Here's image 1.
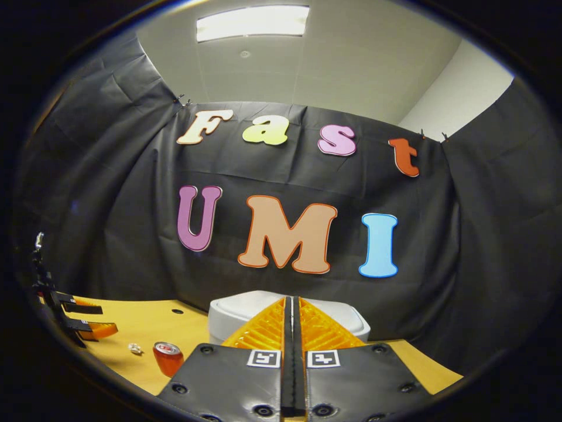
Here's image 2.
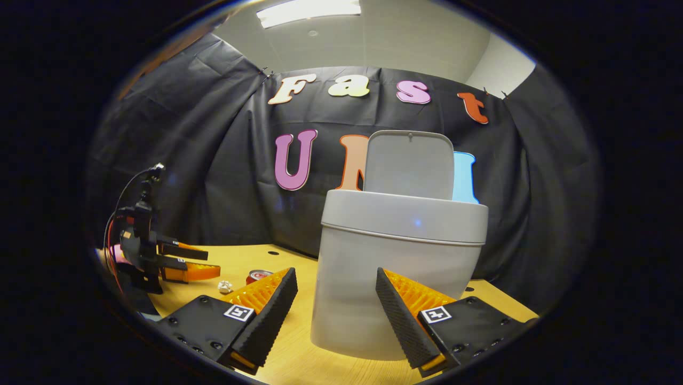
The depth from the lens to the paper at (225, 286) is thirty centimetres.
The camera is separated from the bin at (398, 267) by fourteen centimetres.
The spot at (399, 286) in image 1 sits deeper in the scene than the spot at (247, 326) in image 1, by forty-six centimetres.
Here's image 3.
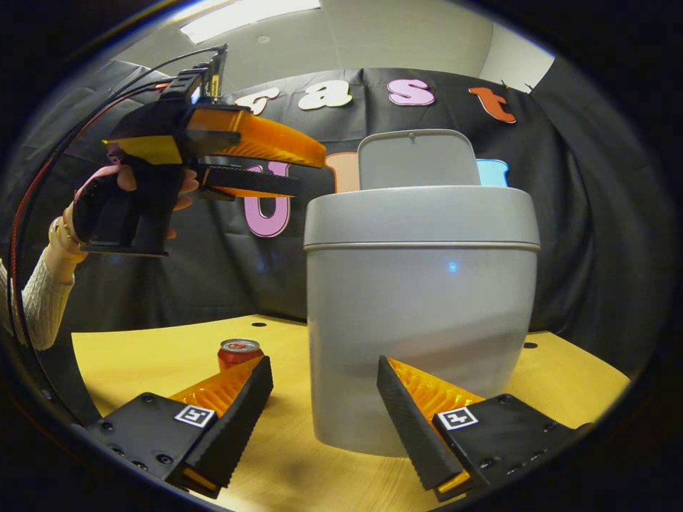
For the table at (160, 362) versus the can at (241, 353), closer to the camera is the can.
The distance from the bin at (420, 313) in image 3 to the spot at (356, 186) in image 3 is fifty-nine centimetres.
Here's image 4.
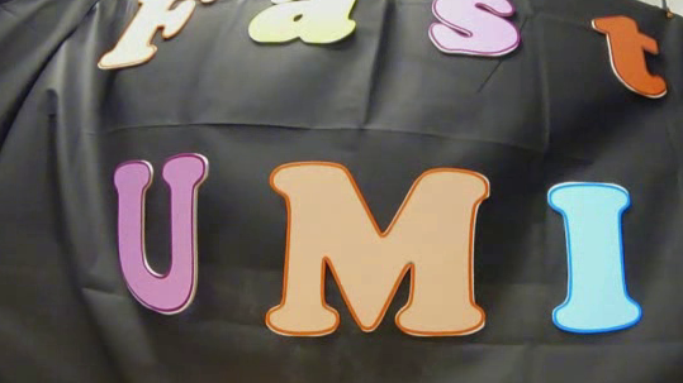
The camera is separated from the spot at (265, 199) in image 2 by eighty-one centimetres.
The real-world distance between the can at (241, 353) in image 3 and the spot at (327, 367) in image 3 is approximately fourteen centimetres.
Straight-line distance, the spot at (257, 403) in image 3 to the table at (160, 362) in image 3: forty-two centimetres.
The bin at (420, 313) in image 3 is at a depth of fourteen centimetres.
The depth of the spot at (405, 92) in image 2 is sixty-nine centimetres.
